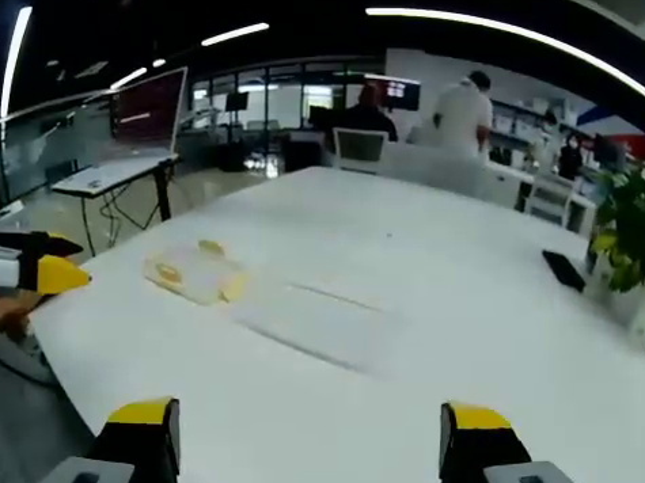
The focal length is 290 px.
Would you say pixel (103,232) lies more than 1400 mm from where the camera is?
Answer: nope
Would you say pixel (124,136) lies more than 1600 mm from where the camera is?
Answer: nope
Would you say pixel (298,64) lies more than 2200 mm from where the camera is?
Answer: yep
